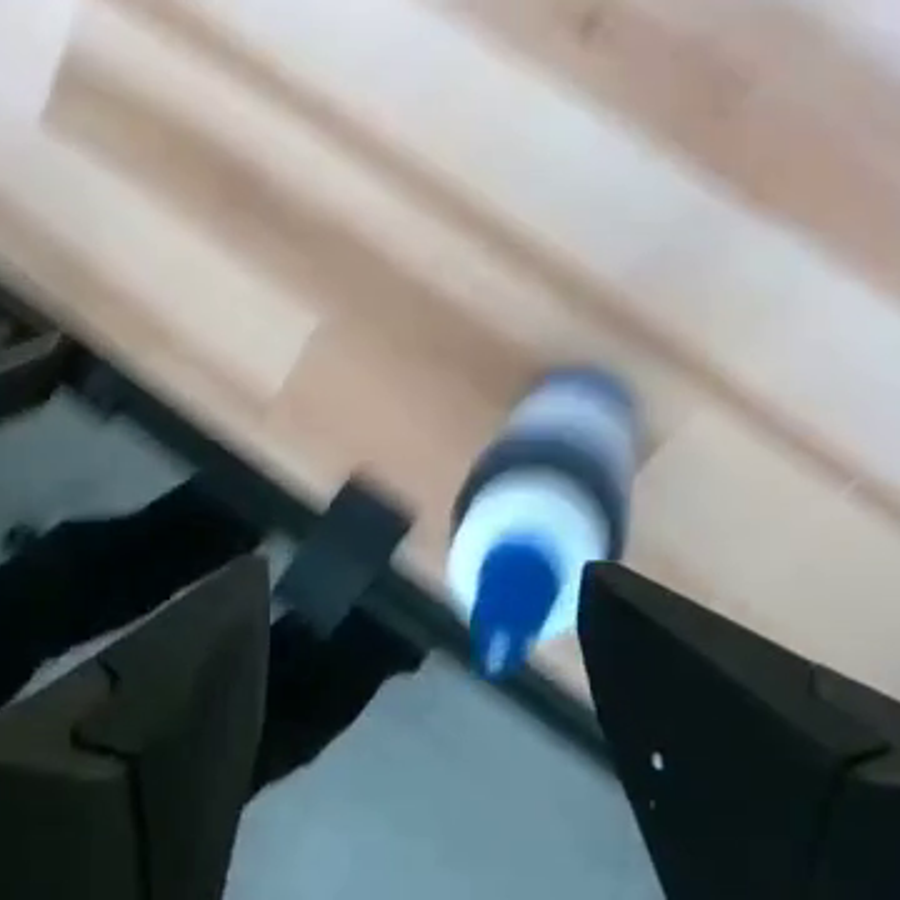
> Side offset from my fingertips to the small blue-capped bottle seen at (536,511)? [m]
Right: 0.023 meters
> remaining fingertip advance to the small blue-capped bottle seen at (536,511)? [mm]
About 40 millimeters
